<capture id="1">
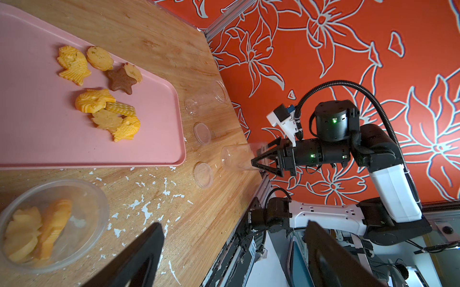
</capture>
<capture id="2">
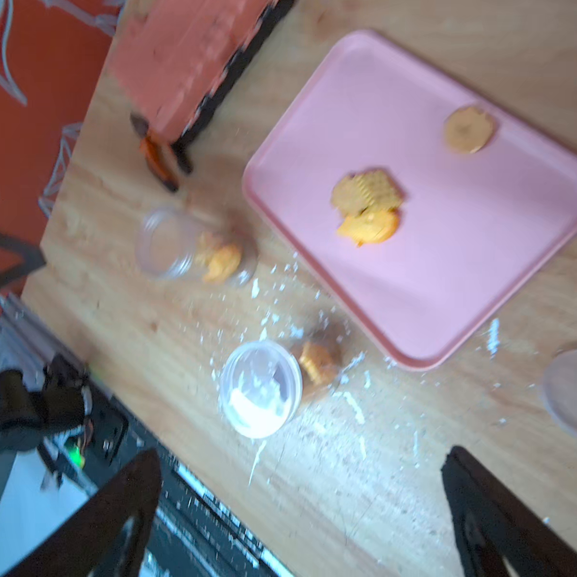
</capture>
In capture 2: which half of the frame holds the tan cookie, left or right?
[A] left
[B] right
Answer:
B
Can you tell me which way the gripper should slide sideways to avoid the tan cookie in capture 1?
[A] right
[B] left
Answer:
A
